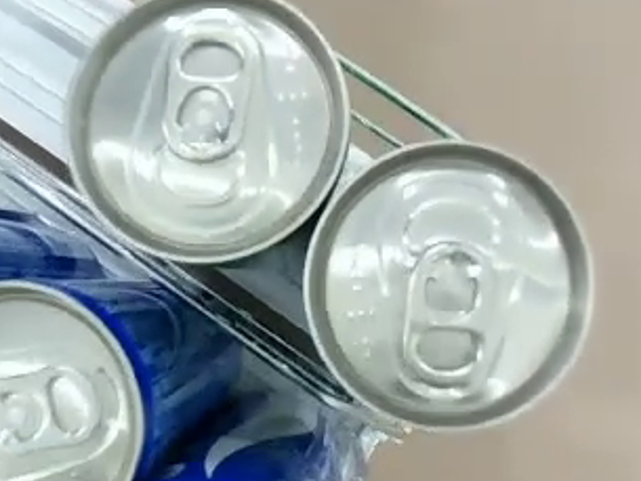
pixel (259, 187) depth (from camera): 13 cm.
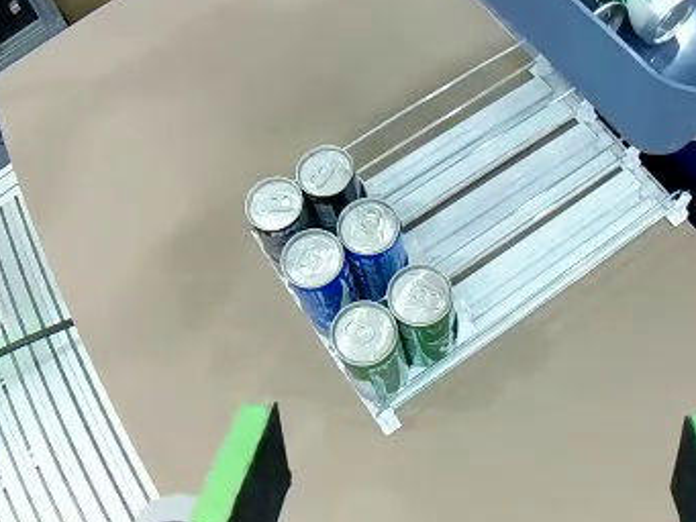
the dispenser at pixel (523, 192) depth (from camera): 74 cm.
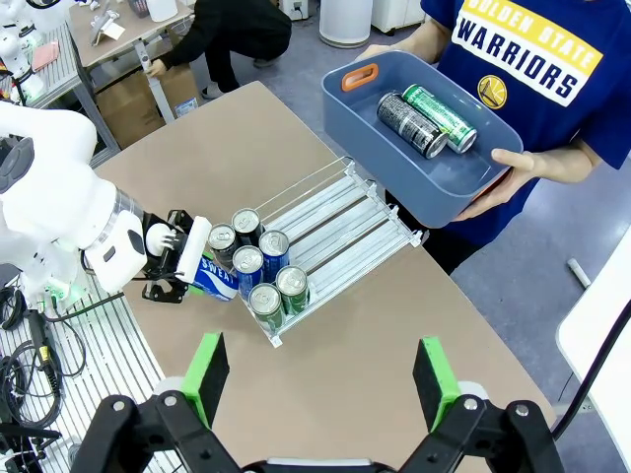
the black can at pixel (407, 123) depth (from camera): 52 cm.
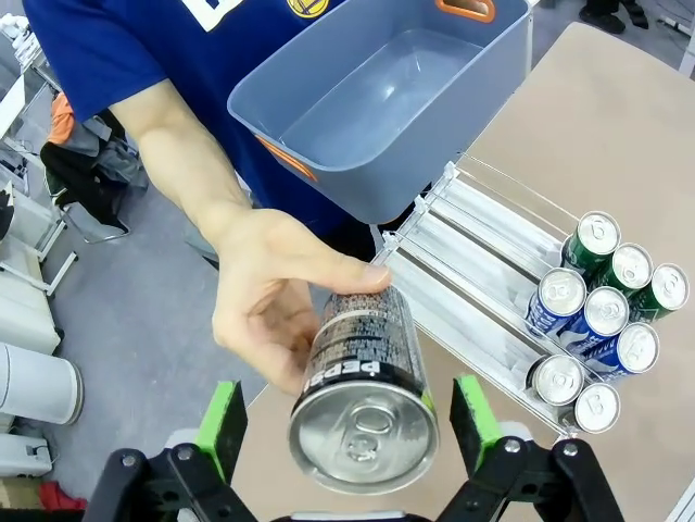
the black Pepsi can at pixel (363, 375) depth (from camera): 12 cm.
